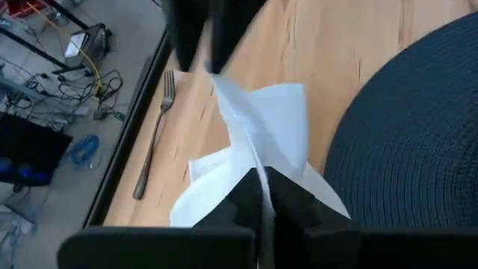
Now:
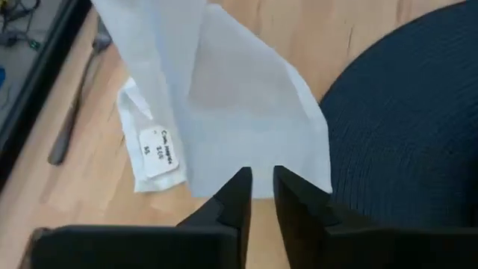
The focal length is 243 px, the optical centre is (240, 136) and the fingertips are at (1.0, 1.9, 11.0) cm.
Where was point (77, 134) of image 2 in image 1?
[152, 175]
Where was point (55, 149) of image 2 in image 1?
[137, 188]
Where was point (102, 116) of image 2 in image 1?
[169, 159]
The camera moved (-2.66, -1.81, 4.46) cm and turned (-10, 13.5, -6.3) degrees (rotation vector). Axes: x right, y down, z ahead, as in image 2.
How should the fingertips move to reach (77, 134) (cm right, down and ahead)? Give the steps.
Same point in image 1: (152, 175)
Lens distortion: small
Without the rotation = (152, 175) rotated by (10, -13.5, 6.3) degrees = (79, 120)
Shift in y = 120 - 134 = -14 px
Pixels from centre = 120 - 136 = -16 px
Depth = (focal length * move down - pixels from centre * move ahead) / shift = (243 * (-1.81) - (-16) * 4.46) / (-14) = (-439.83 - (-71.36)) / (-14) = -368.47 / (-14) = 26.3 cm
Right of the camera: about -17.9 cm
Down from the camera: about -0.2 cm
From the fingertips = (right, down, depth) - fingertips = (-17.9, -0.2, 26.3) - (1.0, 1.9, 11.0) = (-18.9, -2.1, 15.3) cm
Would the fingertips close on that exact spot? no
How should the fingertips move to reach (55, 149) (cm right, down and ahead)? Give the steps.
Same point in image 1: (137, 188)
Lens distortion: small
Without the rotation = (137, 188) rotated by (10, -13.5, 6.3) degrees = (60, 133)
Shift in y = 133 - 149 = -16 px
Pixels from centre = 133 - 136 = -3 px
Depth = (focal length * move down - pixels from centre * move ahead) / shift = (243 * (-1.81) - (-3) * 4.46) / (-16) = (-439.83 - (-13.38)) / (-16) = -426.45 / (-16) = 26.7 cm
Right of the camera: about -20.7 cm
Down from the camera: about 1.5 cm
From the fingertips = (right, down, depth) - fingertips = (-20.7, 1.5, 26.7) - (1.0, 1.9, 11.0) = (-21.7, -0.4, 15.7) cm
Would the fingertips close on that exact spot? no
